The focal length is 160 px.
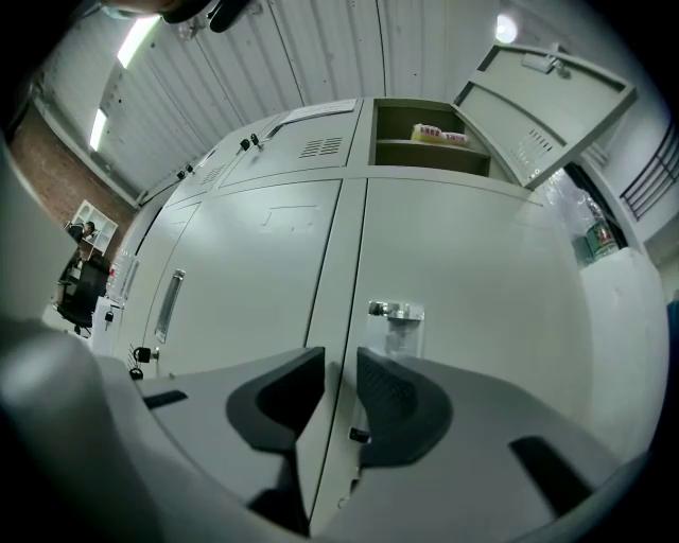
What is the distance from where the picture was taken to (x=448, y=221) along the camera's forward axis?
0.129 m

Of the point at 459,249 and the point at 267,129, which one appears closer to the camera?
the point at 459,249

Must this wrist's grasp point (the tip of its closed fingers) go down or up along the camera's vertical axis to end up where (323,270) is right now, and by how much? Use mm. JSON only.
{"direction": "up", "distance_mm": 50}

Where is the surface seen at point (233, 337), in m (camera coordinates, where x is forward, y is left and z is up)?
(0.127, 0.098, -0.066)

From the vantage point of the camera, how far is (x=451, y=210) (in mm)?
134

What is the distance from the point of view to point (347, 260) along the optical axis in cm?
13.8

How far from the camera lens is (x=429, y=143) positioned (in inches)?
11.08

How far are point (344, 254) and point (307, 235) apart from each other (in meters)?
0.045

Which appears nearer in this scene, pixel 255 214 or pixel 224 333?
pixel 224 333

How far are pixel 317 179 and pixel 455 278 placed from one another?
0.630ft

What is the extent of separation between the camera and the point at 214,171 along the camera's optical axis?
30.9 cm

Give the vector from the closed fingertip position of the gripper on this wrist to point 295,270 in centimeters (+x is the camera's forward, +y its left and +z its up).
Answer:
(3.7, 3.2, 5.0)

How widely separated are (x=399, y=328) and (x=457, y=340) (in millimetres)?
43

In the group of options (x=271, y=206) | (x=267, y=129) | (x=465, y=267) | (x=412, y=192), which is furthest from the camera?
(x=267, y=129)

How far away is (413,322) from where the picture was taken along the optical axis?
0.104 meters

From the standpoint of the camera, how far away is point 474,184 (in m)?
0.146

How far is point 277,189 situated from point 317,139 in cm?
15.0

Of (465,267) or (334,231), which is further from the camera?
(334,231)

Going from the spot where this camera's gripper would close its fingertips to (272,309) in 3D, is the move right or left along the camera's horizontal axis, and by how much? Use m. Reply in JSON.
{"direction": "left", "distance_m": 0.051}

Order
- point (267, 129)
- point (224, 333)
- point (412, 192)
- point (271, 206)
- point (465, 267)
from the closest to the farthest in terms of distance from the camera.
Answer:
point (465, 267)
point (224, 333)
point (412, 192)
point (271, 206)
point (267, 129)

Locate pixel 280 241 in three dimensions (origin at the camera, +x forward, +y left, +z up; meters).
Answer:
(0.161, 0.061, 0.028)

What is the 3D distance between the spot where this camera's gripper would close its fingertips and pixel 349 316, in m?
0.025

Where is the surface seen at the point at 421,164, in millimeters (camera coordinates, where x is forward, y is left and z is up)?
(325, -204, 253)

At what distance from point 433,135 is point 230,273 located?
0.475 meters

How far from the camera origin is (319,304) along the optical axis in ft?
0.413

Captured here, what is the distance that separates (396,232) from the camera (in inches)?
5.40

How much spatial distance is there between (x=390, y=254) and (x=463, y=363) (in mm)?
99
